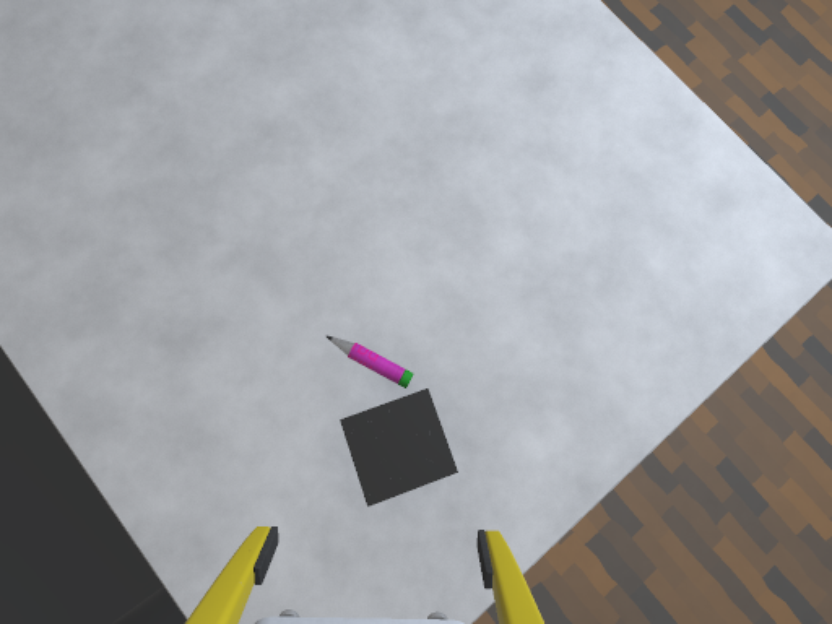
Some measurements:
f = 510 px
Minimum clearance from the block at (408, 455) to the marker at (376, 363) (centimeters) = 0.8
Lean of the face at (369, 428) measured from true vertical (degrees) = 90
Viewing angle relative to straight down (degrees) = 13
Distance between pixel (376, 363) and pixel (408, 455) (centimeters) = 9.2
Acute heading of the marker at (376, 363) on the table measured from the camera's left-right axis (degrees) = 28
